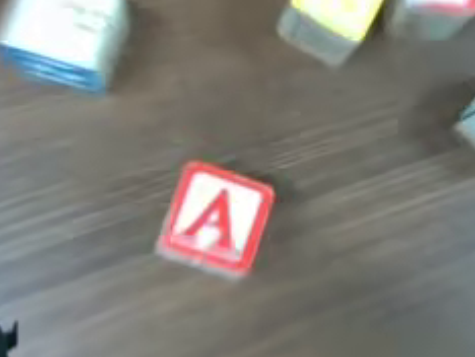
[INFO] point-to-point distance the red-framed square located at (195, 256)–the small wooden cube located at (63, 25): 9.9 cm.
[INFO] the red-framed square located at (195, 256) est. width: 3.4 cm.
